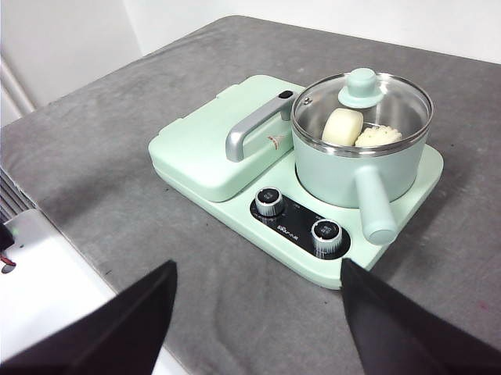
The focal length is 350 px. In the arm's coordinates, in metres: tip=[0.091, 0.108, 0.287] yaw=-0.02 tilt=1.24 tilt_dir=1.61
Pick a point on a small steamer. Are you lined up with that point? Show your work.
Small steamer: pixel (355, 161)
Spot straight below the gripper: below the picture
Gap right in the picture: about 0.082 m
Gap up in the picture: about 0.222 m
Picture right, in the arm's axes = (cos(yaw), sin(yaw)) = (cos(-0.02), sin(-0.02)) = (1.000, -0.020)
Picture up, in the arm's axes = (-sin(yaw), cos(yaw)) = (0.020, 1.000)
Move = gap right * picture right + gap up * picture up = 0.082 * (1.000, -0.020) + 0.222 * (0.020, 1.000) = (0.086, 0.220) m
Target = tip + move = (0.091, 0.108) + (0.086, 0.220) = (0.177, 0.328) m
Distance to move = sqrt(0.086^2 + 0.220^2) = 0.236 m
Lined up (within 0.02 m)? 0.236 >= 0.02, so no
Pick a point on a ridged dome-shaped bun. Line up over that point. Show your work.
Ridged dome-shaped bun: pixel (379, 136)
Spot straight below the gripper: below the picture
Gap right in the picture: about 0.119 m
Gap up in the picture: about 0.273 m
Picture right, in the arm's axes = (cos(yaw), sin(yaw)) = (cos(-0.02), sin(-0.02)) = (1.000, -0.020)
Picture up, in the arm's axes = (-sin(yaw), cos(yaw)) = (0.020, 1.000)
Move = gap right * picture right + gap up * picture up = 0.119 * (1.000, -0.020) + 0.273 * (0.020, 1.000) = (0.124, 0.271) m
Target = tip + move = (0.091, 0.108) + (0.124, 0.271) = (0.215, 0.379) m
Distance to move = sqrt(0.124^2 + 0.271^2) = 0.298 m
Lined up already (within 0.02 m)? 0.298 >= 0.02, so no
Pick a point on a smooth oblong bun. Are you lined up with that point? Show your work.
Smooth oblong bun: pixel (342, 126)
Spot straight below the gripper: below the picture
Gap right in the picture: about 0.081 m
Gap up in the picture: about 0.299 m
Picture right, in the arm's axes = (cos(yaw), sin(yaw)) = (cos(-0.02), sin(-0.02)) = (1.000, -0.020)
Picture up, in the arm's axes = (-sin(yaw), cos(yaw)) = (0.020, 1.000)
Move = gap right * picture right + gap up * picture up = 0.081 * (1.000, -0.020) + 0.299 * (0.020, 1.000) = (0.087, 0.297) m
Target = tip + move = (0.091, 0.108) + (0.087, 0.297) = (0.178, 0.405) m
Distance to move = sqrt(0.087^2 + 0.297^2) = 0.309 m
Lined up (within 0.02 m)? 0.309 >= 0.02, so no
